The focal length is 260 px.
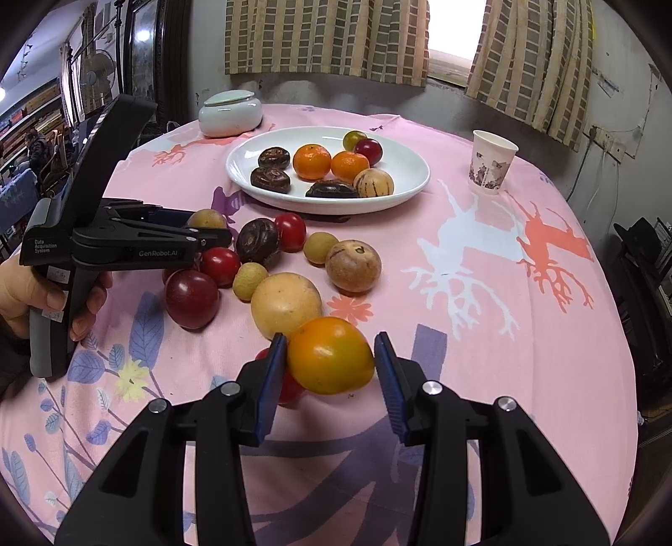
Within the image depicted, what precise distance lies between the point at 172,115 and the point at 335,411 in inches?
63.65

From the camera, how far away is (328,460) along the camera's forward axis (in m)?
0.113

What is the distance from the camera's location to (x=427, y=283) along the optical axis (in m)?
0.201

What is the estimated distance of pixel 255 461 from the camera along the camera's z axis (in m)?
0.108

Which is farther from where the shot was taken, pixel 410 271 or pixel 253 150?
pixel 253 150

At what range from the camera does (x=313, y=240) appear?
0.203 meters

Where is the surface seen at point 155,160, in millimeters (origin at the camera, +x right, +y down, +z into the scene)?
(-325, -208, 357)

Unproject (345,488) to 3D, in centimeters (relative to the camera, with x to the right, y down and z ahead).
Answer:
(0.6, 11.3, 10.1)

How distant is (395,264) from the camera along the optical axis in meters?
0.215

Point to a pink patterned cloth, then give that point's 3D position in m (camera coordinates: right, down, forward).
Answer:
(482, 294), at (0.126, 0.017, 0.191)

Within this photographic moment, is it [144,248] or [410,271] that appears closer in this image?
[144,248]

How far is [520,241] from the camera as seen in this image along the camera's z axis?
240 mm

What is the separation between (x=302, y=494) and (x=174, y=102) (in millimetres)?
1663

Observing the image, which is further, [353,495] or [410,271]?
[410,271]

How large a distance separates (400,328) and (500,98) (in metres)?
0.905

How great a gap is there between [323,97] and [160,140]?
2.525ft

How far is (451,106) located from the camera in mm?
753

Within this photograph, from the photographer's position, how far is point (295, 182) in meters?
0.292
